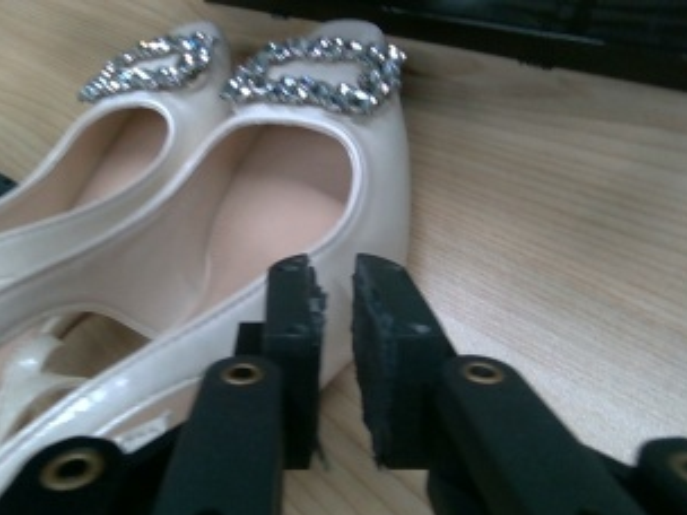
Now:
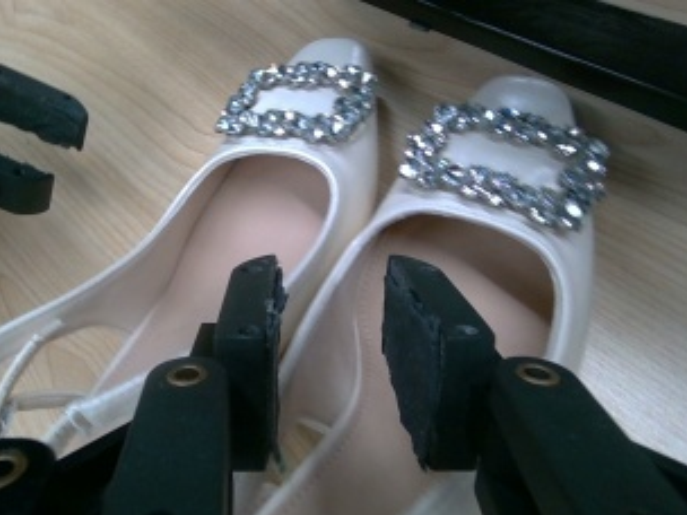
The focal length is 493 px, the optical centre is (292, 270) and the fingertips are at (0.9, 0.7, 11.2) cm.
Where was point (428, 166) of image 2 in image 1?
[244, 85]
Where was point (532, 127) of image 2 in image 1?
[338, 47]
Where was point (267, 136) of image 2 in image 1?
[118, 94]
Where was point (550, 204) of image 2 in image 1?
[343, 94]
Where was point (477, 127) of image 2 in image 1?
[295, 56]
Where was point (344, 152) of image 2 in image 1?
[184, 98]
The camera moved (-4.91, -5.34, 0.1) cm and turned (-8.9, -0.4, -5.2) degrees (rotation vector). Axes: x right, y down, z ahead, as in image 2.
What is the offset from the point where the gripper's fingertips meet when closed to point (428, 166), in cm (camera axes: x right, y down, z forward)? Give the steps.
In image 1: (244, 85)
Lens distortion: small
Without the rotation = (244, 85) rotated by (8.9, 0.4, 5.2) degrees = (266, -12)
Shift in y = -12 − 166 = -178 px
Pixels from centre = -12 − 270 = -282 px
Depth = (focal length × move down − pixels from centre × move ahead) ÷ shift = (493 × (-5.34) − (-282) × 0.1) ÷ (-178) = (-2632.62 − (-28.2)) ÷ (-178) = -2604.42 ÷ (-178) = 14.6 cm
Right of the camera = (x − centre x) × depth ÷ focal length = (428 − 292) × 14.6 ÷ 493 = 4.0 cm
Down from the camera = (y − centre y) × depth ÷ focal length = (166 − 270) × 14.6 ÷ 493 = -3.1 cm
Offset = (right, down, depth) − fingertips = (4.0, -3.1, 14.6) − (0.9, 0.7, 11.2) = (3.1, -3.8, 3.4) cm
Is that point where the fingertips would close? no
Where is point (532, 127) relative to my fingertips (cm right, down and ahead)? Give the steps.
In image 1: (338, 47)
Lens distortion: small
Without the rotation = (338, 47) rotated by (8.9, 0.4, 5.2) degrees = (371, -47)
Shift in y = -47 − 127 = -174 px
Pixels from centre = -47 − 270 = -317 px
Depth = (focal length × move down − pixels from centre × move ahead) ÷ shift = (493 × (-5.34) − (-317) × 0.1) ÷ (-174) = (-2632.62 − (-31.7)) ÷ (-174) = -2600.92 ÷ (-174) = 14.9 cm
Right of the camera = (x − centre x) × depth ÷ focal length = (532 − 292) × 14.9 ÷ 493 = 7.3 cm
Down from the camera = (y − centre y) × depth ÷ focal length = (127 − 270) × 14.9 ÷ 493 = -4.3 cm
Offset = (right, down, depth) − fingertips = (7.3, -4.3, 14.9) − (0.9, 0.7, 11.2) = (6.4, -5.0, 3.7) cm
Is that point where the fingertips would close? no
